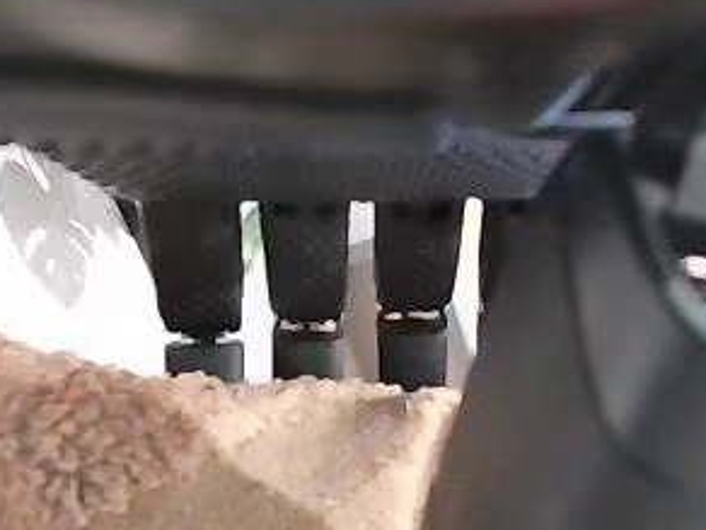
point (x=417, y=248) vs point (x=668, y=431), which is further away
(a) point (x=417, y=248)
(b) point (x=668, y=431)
a
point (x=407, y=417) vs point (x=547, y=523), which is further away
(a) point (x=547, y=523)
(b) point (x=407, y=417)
b
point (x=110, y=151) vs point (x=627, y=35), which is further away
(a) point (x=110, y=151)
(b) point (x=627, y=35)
a
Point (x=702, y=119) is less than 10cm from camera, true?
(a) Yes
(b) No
a
